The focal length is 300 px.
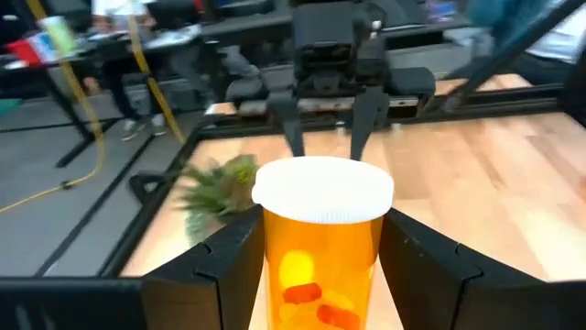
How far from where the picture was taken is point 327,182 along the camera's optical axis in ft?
0.323

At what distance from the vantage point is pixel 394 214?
96mm

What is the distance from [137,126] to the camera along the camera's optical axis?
8.117ft

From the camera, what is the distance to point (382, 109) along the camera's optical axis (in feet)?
0.846

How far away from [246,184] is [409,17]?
0.748m

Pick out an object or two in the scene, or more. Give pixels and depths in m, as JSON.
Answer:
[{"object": "white cap", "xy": [322, 187], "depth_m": 0.096}]

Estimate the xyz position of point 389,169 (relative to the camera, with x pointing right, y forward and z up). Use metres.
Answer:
(0.153, 0.485, -0.001)

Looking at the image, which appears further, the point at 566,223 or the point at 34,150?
the point at 34,150

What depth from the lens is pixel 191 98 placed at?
2.691m

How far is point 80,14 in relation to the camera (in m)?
2.950

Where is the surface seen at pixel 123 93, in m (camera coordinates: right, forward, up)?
(-1.384, 2.359, 0.602)

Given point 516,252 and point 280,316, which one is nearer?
point 280,316

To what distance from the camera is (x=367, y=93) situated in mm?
262

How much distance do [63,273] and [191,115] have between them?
1.550 m

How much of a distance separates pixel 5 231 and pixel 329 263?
245.6 centimetres

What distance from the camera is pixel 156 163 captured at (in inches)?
81.76

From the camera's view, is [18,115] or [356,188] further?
[18,115]

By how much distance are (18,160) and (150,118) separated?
1114mm
